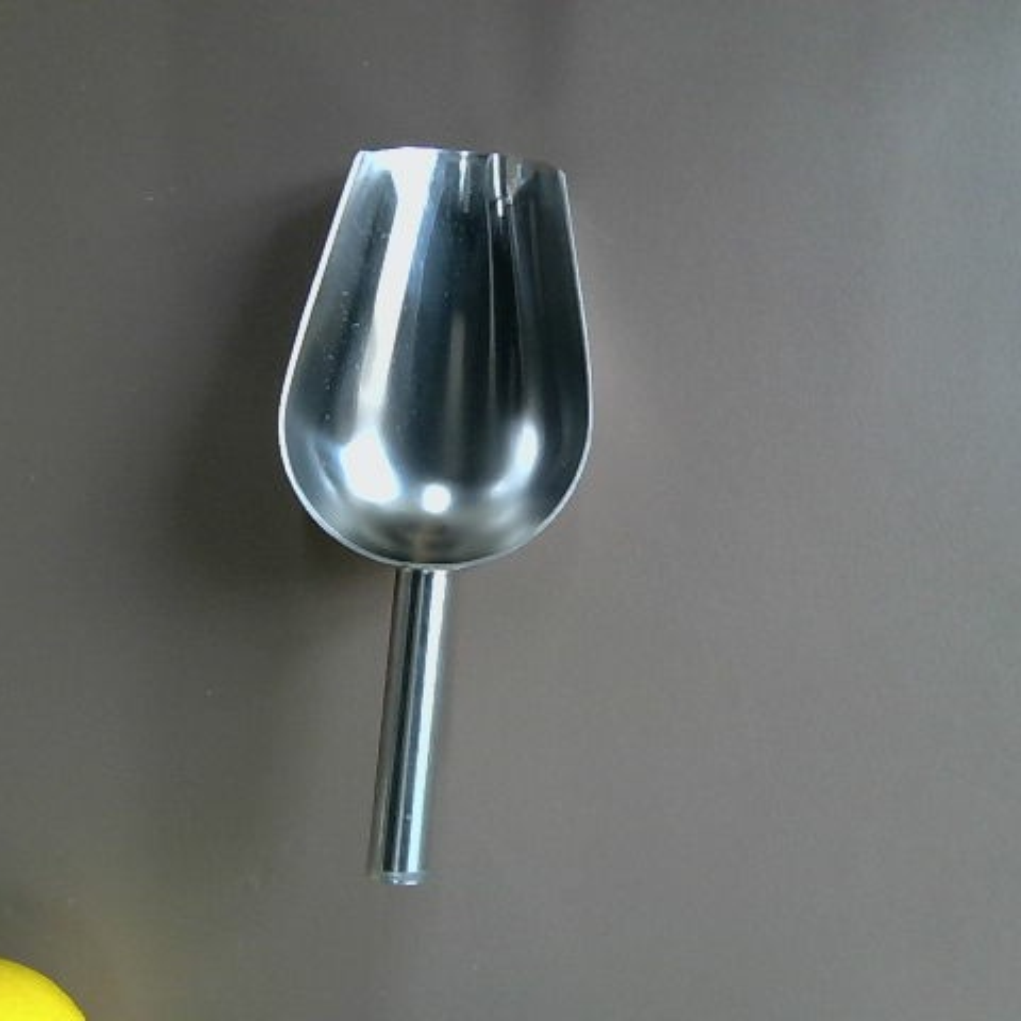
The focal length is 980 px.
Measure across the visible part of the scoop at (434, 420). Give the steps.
Actual size: about 20.9 cm
Edge pixels: (434, 149), (434, 771)
Size in pixels = 771 - 149 = 622 px
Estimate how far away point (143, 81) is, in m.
0.342
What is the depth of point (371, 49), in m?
0.340
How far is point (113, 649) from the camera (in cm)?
35.0
